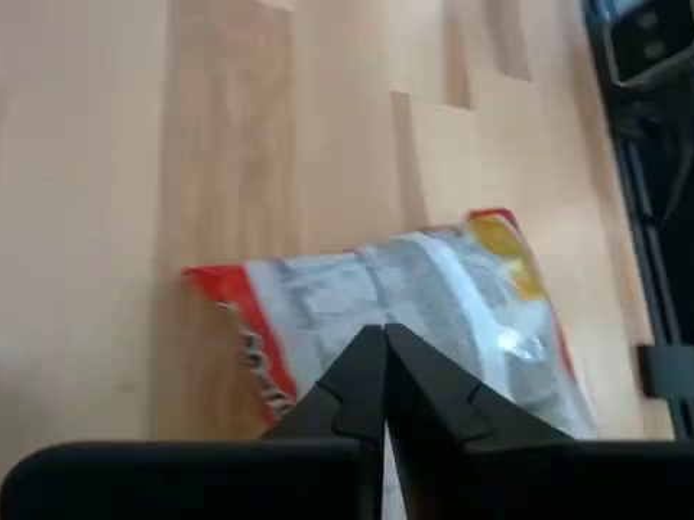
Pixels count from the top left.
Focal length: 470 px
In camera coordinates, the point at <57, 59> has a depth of 14.8 centimetres.
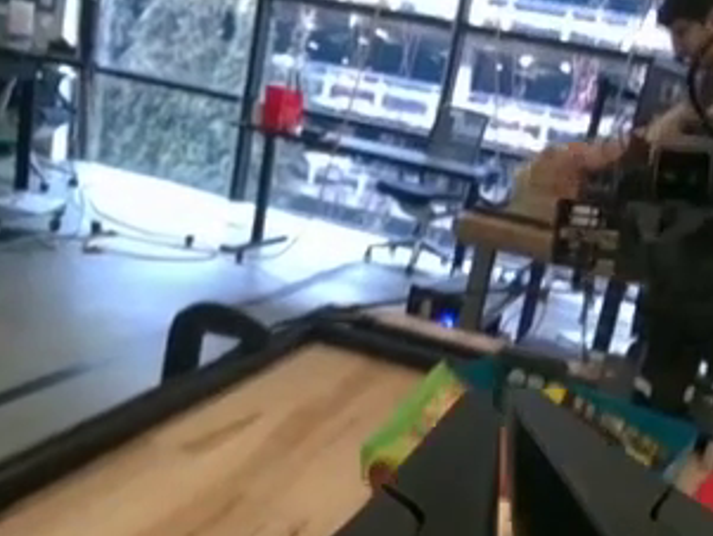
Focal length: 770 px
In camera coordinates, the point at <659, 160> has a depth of 58.2 centimetres.
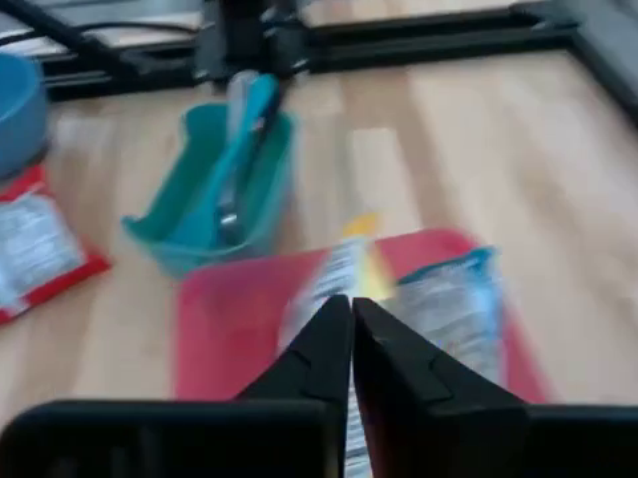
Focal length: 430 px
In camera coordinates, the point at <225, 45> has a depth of 47.6 centimetres.
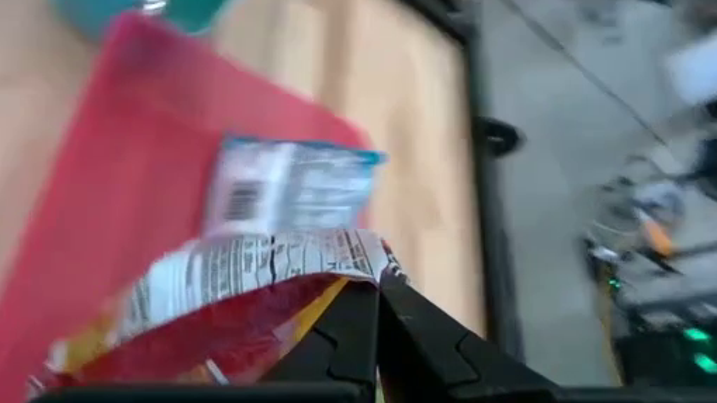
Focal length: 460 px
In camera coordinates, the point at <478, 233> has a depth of 52.4 centimetres.
